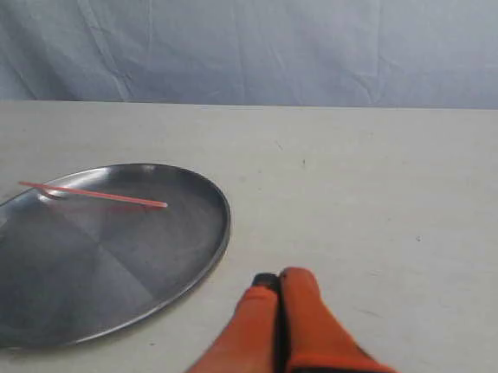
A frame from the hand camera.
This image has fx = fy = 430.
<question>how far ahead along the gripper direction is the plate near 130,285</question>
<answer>207 millimeters.</answer>
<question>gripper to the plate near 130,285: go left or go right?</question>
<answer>Left.</answer>
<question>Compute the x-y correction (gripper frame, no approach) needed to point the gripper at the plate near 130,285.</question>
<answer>120 millimeters to the left, then 125 millimeters down.</answer>
